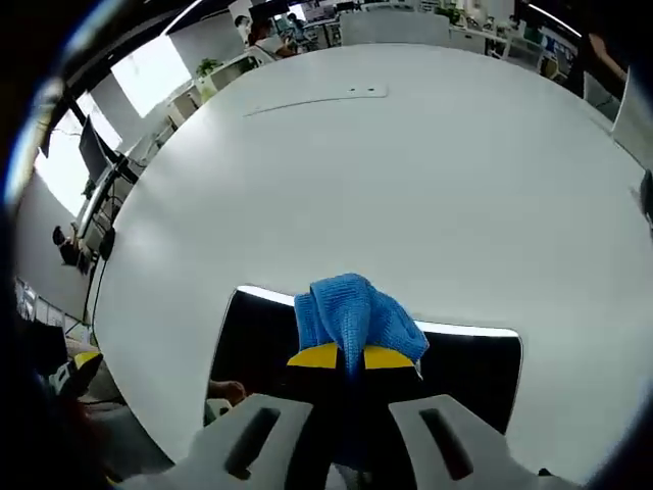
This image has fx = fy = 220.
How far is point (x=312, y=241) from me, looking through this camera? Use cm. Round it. About 18 centimetres from the camera.
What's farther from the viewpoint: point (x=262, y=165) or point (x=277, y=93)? Point (x=277, y=93), I'd say.
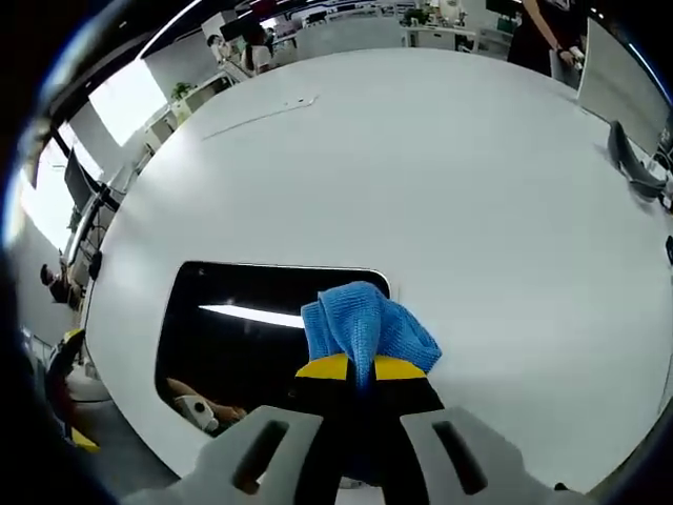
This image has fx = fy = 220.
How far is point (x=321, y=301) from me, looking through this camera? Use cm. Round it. About 11 centimetres from the camera.
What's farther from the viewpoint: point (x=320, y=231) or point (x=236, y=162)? Point (x=236, y=162), I'd say.
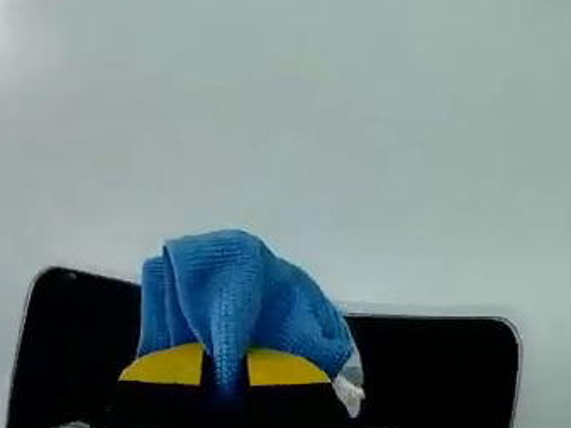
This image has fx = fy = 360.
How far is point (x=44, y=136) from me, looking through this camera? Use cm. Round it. About 19 centimetres from the camera.
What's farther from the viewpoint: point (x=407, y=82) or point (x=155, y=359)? Point (x=407, y=82), I'd say.
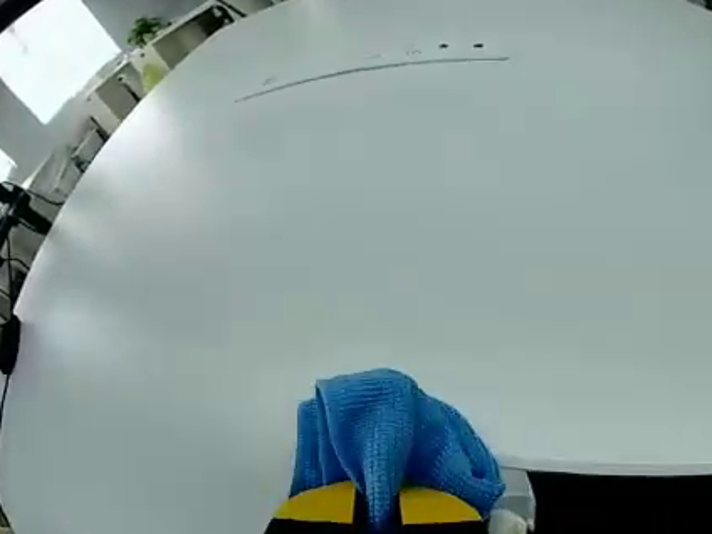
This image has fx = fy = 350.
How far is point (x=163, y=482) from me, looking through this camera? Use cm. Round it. About 15 centimetres from the camera.
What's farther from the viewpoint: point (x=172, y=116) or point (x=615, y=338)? Point (x=172, y=116), I'd say.
